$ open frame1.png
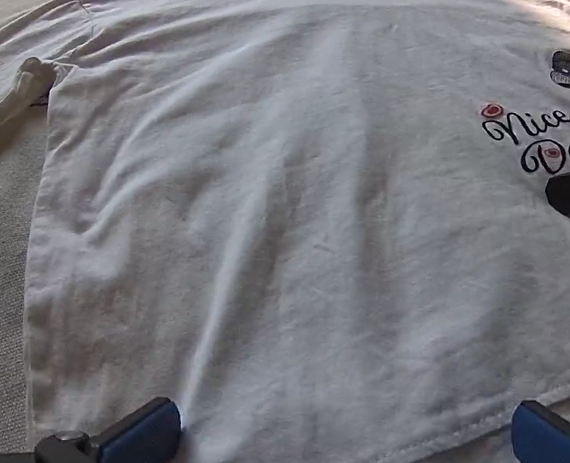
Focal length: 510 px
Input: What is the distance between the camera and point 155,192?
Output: 21.5 cm
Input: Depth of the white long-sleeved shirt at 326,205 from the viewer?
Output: 20.8 cm
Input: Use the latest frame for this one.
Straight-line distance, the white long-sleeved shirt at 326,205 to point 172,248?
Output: 6.4 cm
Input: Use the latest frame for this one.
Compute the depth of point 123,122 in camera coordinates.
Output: 25.1 cm
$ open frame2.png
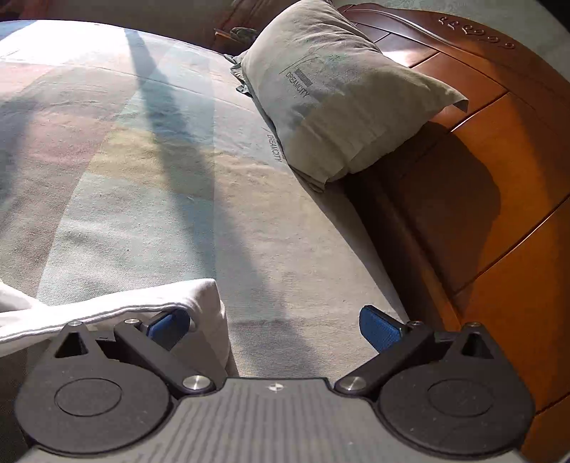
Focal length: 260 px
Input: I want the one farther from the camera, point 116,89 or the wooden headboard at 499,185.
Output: Point 116,89
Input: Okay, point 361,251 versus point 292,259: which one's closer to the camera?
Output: Point 292,259
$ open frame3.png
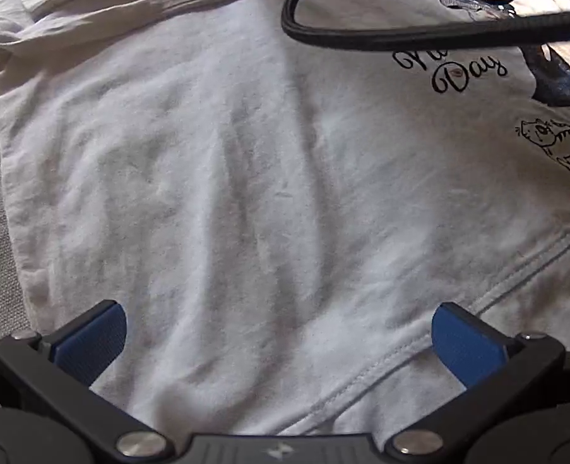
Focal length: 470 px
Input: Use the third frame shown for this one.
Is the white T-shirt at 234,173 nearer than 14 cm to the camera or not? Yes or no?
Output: No
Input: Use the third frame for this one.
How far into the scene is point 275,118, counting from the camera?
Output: 22.5 cm
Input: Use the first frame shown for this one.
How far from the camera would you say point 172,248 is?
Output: 19.4 cm
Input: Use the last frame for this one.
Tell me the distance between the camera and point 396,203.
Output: 20.4 cm
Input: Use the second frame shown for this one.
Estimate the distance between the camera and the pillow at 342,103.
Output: 42.3 cm
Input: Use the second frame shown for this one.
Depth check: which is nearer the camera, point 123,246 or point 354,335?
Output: Point 123,246
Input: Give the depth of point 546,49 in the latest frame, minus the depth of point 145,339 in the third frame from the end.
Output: 12.1 cm
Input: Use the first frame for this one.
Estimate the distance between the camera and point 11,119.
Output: 25.7 cm
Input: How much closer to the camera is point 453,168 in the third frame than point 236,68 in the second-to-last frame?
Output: 62.5 cm
